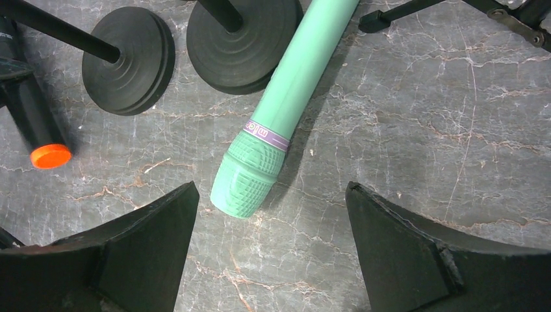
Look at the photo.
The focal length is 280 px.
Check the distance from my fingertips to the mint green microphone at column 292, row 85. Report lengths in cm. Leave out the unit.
8.8
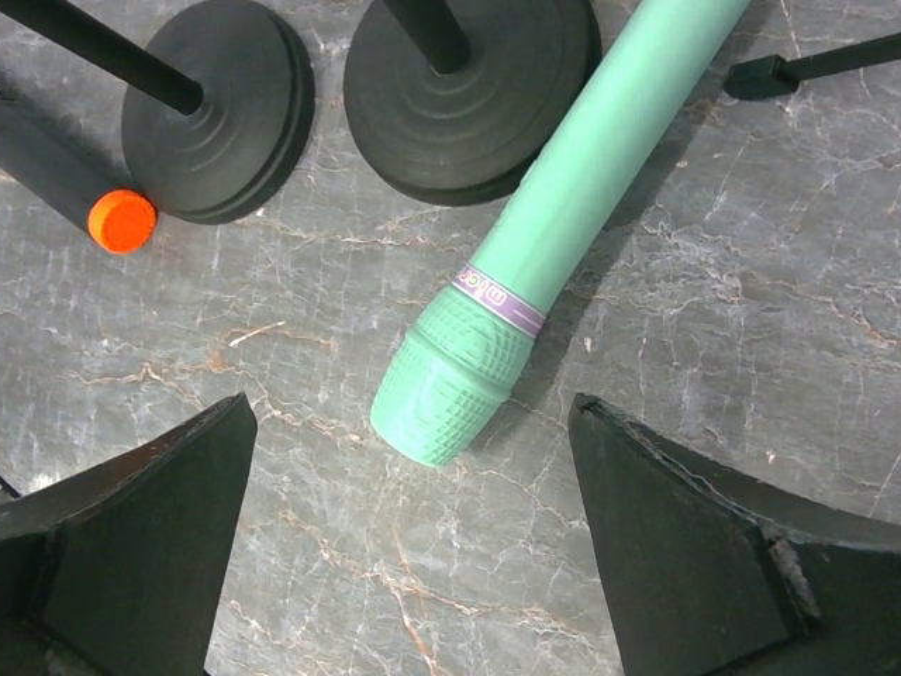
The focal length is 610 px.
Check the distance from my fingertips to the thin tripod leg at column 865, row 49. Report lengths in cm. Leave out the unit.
16.8
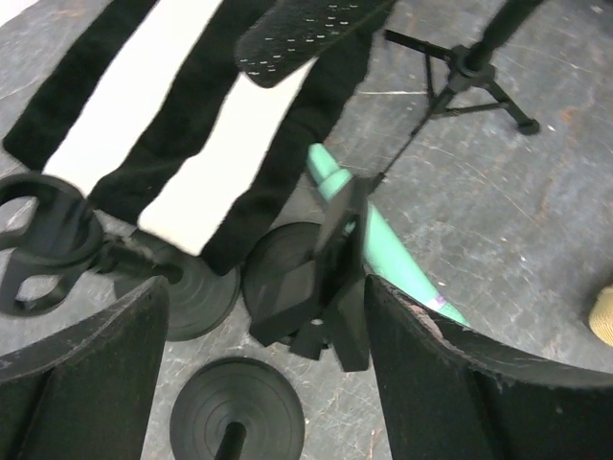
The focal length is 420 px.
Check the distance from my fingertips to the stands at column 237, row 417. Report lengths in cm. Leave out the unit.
22.8
